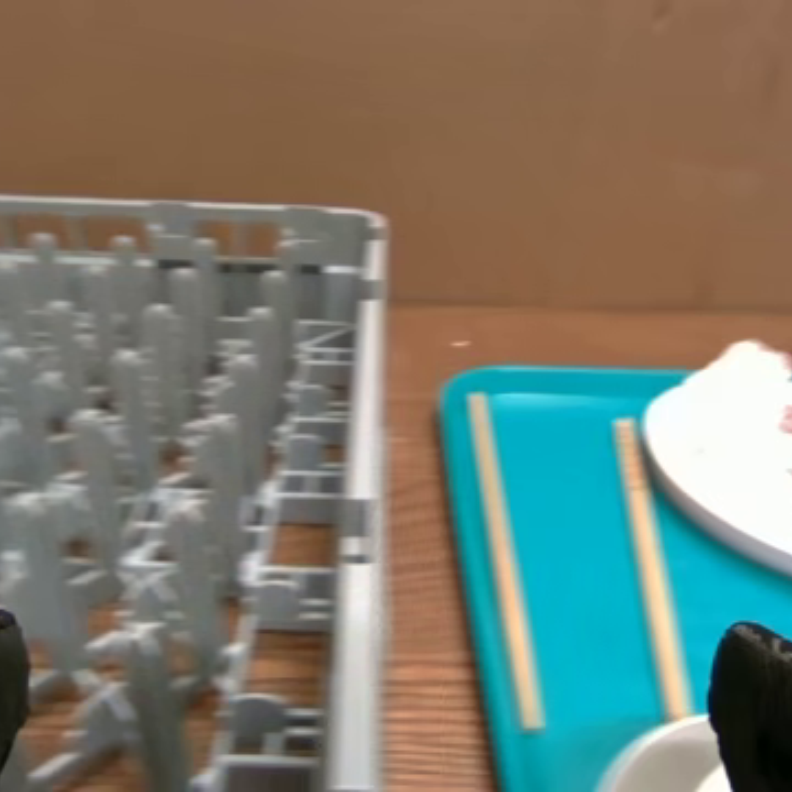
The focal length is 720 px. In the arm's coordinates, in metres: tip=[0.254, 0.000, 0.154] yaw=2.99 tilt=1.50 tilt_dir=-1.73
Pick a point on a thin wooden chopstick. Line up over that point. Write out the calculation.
Thin wooden chopstick: pixel (485, 443)
Where the gripper would land: below the image
Offset right in the image ~ 0.075 m
Offset up in the image ~ 0.290 m
Image right, in the arm's axes = (cos(yaw), sin(yaw)) = (cos(2.99), sin(2.99)) = (-0.989, 0.151)
Image up, in the arm's axes = (-sin(yaw), cos(yaw)) = (-0.151, -0.989)
Move = offset right * image right + offset up * image up = 0.075 * (-0.989, 0.151) + 0.290 * (-0.151, -0.989) = (-0.118, -0.275) m
Goal = tip + move = (0.254, 0.000) + (-0.118, -0.275) = (0.136, -0.275) m
Distance to move = sqrt((-0.118)**2 + (-0.275)**2) = 0.299 m
Already lined up (within 0.02 m)? 0.299 >= 0.02, so no
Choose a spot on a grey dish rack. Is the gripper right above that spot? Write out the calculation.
Grey dish rack: pixel (14, 419)
Where the gripper would land: below the image
Offset right in the image ~ -0.190 m
Offset up in the image ~ 0.267 m
Image right, in the arm's axes = (cos(yaw), sin(yaw)) = (cos(2.99), sin(2.99)) = (-0.989, 0.151)
Image up, in the arm's axes = (-sin(yaw), cos(yaw)) = (-0.151, -0.989)
Move = offset right * image right + offset up * image up = -0.190 * (-0.989, 0.151) + 0.267 * (-0.151, -0.989) = (0.148, -0.293) m
Goal = tip + move = (0.254, 0.000) + (0.148, -0.293) = (0.402, -0.293) m
Distance to move = sqrt(0.148**2 + (-0.293)**2) = 0.328 m
Lined up (within 0.02 m)? 0.328 >= 0.02, so no
